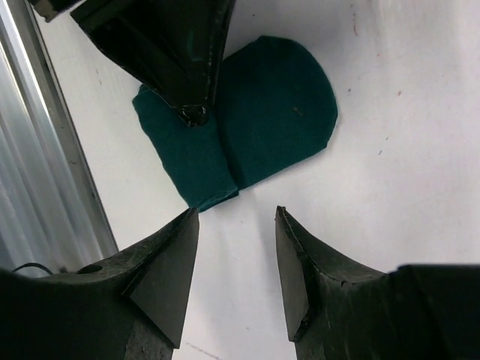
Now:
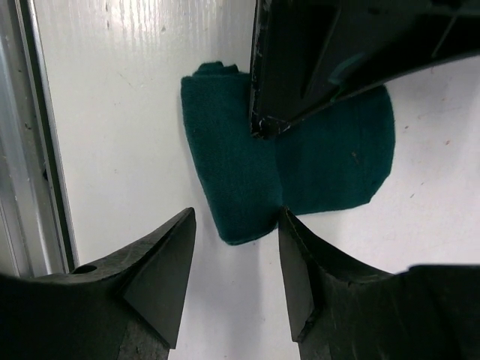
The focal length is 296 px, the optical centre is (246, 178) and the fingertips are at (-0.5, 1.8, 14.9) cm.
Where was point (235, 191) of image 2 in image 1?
[194, 175]
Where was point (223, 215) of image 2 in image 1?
[193, 198]
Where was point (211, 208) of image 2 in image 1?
[182, 195]
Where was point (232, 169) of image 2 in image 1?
[188, 159]
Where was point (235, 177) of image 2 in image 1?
[192, 164]
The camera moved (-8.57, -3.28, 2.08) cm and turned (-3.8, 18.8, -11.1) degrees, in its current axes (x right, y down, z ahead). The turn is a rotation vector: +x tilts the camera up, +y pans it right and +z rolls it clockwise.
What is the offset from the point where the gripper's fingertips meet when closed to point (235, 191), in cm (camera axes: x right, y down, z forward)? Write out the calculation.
In image 1: (194, 175)
Lens distortion: small
Without the rotation = (194, 175) rotated by (3.8, -18.8, 11.1) degrees = (88, 132)
Parallax in x = 88 − 235 = -147 px
Pixels from centre = 88 − 246 = -158 px
Depth = (focal length × move right − pixels from centre × move ahead) / parallax = (296 × (-8.57) − (-158) × 2.08) / (-147) = (-2536.72 − (-328.64)) / (-147) = -2208.08 / (-147) = 15.0 cm
Right of the camera = (x − centre x) × depth / focal length = (235 − 246) × 15.0 / 296 = -0.6 cm
Down from the camera = (y − centre y) × depth / focal length = (191 − 178) × 15.0 / 296 = 0.7 cm
From the fingertips = (right, down, depth) − fingertips = (-0.6, 0.7, 15.0) − (-0.5, 1.8, 14.9) = (-0.1, -1.1, 0.1) cm
Would the fingertips close on that exact spot? maybe
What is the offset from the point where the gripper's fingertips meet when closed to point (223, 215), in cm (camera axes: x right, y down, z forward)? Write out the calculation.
In image 1: (193, 198)
Lens distortion: small
Without the rotation = (193, 198) rotated by (3.8, -18.8, 11.1) degrees = (82, 157)
Parallax in x = 82 − 223 = -141 px
Pixels from centre = 82 − 246 = -164 px
Depth = (focal length × move right − pixels from centre × move ahead) / parallax = (296 × (-8.57) − (-164) × 2.08) / (-141) = (-2536.72 − (-341.12)) / (-141) = -2195.6 / (-141) = 15.6 cm
Right of the camera = (x − centre x) × depth / focal length = (223 − 246) × 15.6 / 296 = -1.2 cm
Down from the camera = (y − centre y) × depth / focal length = (215 − 178) × 15.6 / 296 = 1.9 cm
From the fingertips = (right, down, depth) − fingertips = (-1.2, 1.9, 15.6) − (-0.5, 1.8, 14.9) = (-0.7, 0.1, 0.7) cm
Would the fingertips close on that exact spot? yes
